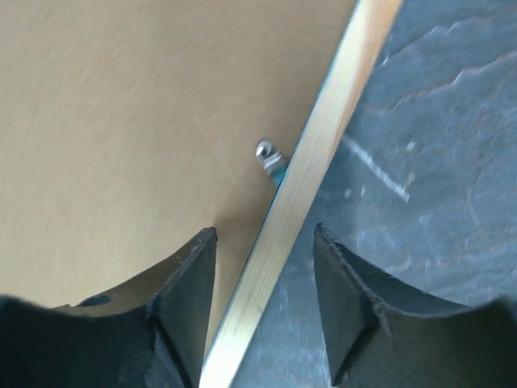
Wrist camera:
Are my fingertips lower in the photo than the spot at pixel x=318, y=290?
No.

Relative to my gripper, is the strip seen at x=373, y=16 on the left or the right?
To grasp the strip seen at x=373, y=16, the jaws have to slide right.

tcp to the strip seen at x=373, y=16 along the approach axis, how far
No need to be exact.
The along-axis distance from the fingertips to the strip seen at x=373, y=16 works out to 7 centimetres.

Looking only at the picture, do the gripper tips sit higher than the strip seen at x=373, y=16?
No.

